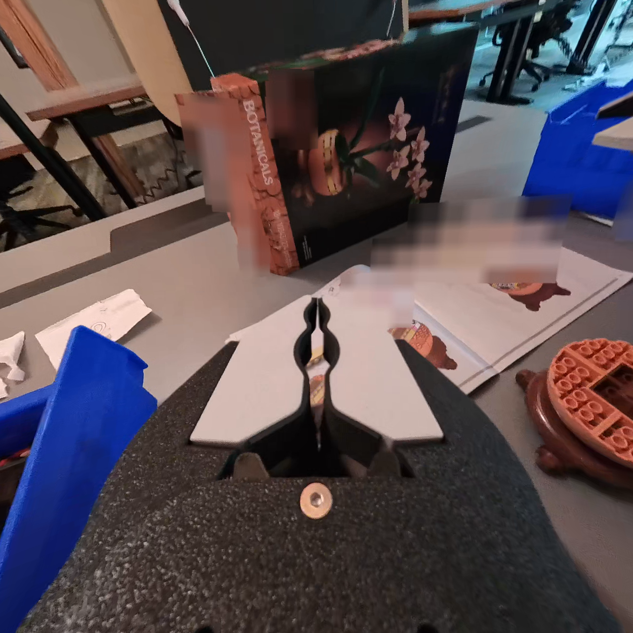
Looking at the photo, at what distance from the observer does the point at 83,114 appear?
1.20m

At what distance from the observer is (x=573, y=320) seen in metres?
0.25

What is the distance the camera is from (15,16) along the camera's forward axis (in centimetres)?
150.3

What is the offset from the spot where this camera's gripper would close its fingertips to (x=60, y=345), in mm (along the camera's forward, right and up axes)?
(155, -288, -41)

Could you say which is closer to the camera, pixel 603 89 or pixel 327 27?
pixel 327 27

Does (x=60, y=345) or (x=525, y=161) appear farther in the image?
(x=525, y=161)

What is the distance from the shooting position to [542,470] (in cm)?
17.9

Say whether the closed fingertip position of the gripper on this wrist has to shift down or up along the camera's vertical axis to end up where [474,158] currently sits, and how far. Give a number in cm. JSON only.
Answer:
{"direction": "up", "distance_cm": 28.9}

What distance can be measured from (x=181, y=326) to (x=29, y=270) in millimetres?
345

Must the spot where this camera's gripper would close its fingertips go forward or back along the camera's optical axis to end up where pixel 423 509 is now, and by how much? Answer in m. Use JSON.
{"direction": "back", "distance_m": 0.096}

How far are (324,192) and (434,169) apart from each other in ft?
0.54

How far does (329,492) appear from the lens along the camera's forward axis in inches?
2.02

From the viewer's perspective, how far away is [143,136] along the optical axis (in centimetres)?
343.7

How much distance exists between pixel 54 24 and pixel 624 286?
198.15 inches

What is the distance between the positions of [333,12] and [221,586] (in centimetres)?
47.4

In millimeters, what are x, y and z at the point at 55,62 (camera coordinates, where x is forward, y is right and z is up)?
(1651, -1620, 1579)

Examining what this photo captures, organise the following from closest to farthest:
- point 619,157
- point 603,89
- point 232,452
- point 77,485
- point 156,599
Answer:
point 156,599 < point 232,452 < point 77,485 < point 619,157 < point 603,89

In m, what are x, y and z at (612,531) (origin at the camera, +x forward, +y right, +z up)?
(0.156, 0.173, -0.126)

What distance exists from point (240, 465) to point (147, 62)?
381mm

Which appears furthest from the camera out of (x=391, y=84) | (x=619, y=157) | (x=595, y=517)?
(x=619, y=157)

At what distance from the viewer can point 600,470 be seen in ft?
0.51

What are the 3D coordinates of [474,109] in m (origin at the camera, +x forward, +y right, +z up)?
(0.670, 0.400, 0.521)

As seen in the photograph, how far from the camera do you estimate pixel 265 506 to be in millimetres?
49

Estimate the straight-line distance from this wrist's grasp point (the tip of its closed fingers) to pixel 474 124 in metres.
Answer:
0.73

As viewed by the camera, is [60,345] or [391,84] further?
[60,345]

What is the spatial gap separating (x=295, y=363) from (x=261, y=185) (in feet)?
0.76

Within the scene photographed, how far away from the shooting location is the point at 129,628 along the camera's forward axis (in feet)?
0.12
